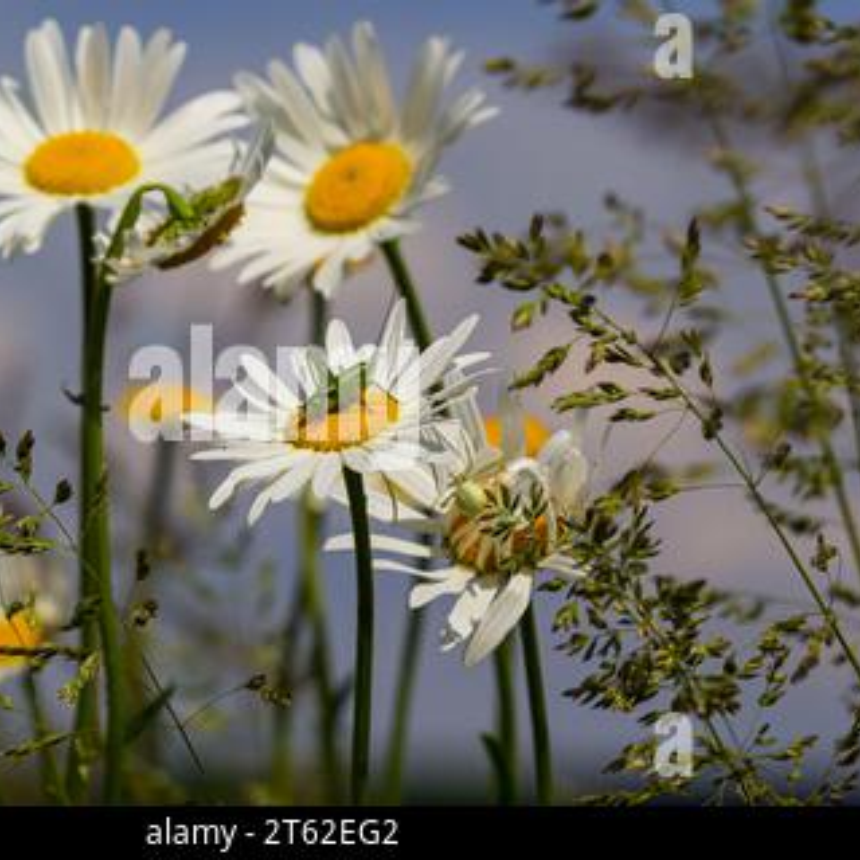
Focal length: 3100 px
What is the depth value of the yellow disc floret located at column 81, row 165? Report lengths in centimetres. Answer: 42.6 centimetres
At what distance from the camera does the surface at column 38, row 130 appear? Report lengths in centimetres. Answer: 44.2 centimetres
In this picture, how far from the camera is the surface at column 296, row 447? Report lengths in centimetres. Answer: 33.4 centimetres
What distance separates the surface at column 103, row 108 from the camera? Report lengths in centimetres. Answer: 44.3 centimetres
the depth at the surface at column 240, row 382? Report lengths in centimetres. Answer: 34.5 centimetres
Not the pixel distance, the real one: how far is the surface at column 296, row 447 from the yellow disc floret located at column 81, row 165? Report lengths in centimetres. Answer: 10.4 centimetres
